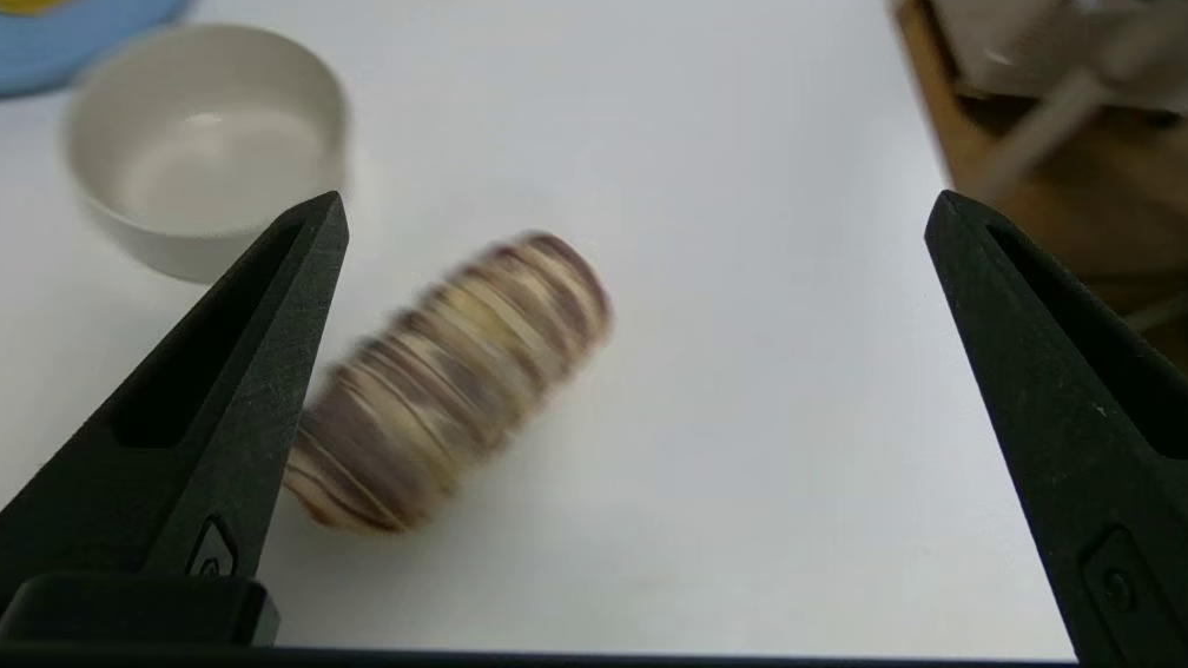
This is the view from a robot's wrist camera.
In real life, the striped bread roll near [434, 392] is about 15 cm long.
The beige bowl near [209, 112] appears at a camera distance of 38 cm.
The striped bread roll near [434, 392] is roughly 7 cm across.
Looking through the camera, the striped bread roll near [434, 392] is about 29 cm away.
